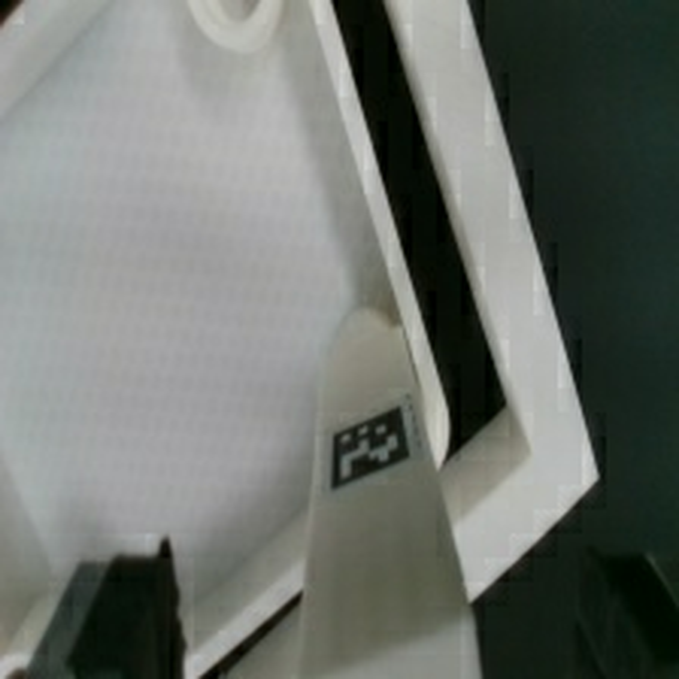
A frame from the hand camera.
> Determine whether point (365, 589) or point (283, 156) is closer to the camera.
point (365, 589)
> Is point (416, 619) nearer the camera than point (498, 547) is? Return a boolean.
True
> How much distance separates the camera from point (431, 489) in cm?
10.5
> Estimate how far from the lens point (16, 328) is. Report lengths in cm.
20.1
